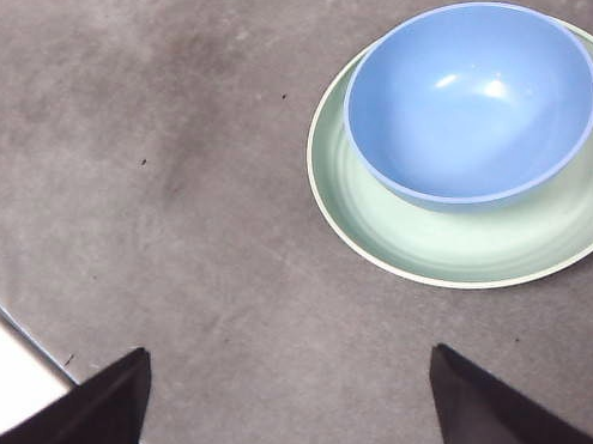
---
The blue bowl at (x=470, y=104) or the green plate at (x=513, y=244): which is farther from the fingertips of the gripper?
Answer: The blue bowl
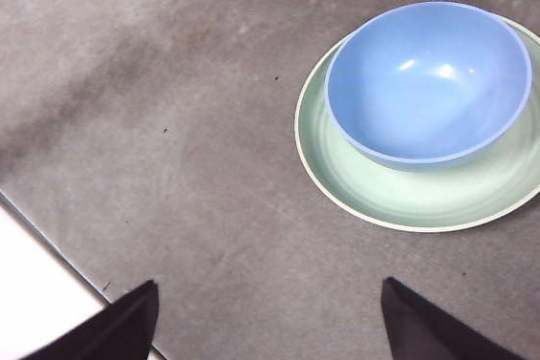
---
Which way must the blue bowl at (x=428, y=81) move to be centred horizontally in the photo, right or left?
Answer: Left
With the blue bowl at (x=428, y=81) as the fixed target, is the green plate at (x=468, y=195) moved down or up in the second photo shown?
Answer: Up
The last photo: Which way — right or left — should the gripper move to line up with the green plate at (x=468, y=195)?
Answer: Right
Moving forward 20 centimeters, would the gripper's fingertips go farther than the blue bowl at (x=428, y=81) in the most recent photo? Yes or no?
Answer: No
